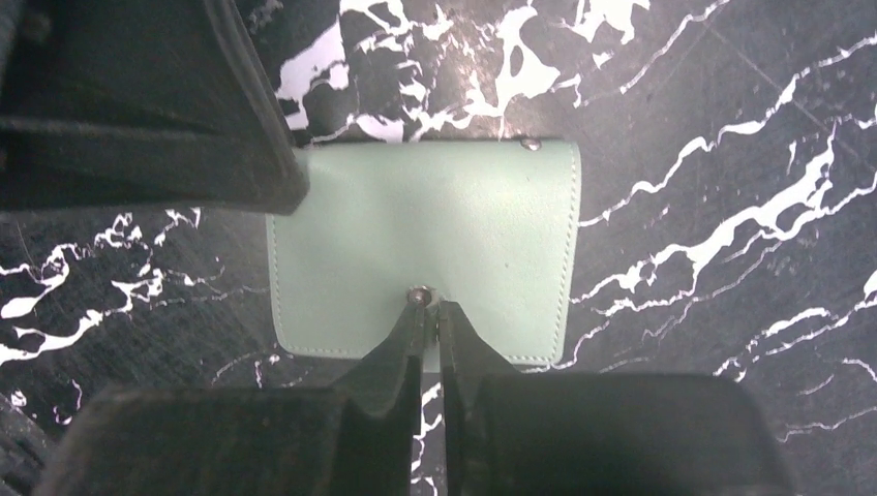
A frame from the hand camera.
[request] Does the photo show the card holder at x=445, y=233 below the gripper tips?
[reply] No
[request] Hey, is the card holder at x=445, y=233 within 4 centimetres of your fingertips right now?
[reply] Yes
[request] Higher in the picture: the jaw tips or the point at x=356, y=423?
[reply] The jaw tips
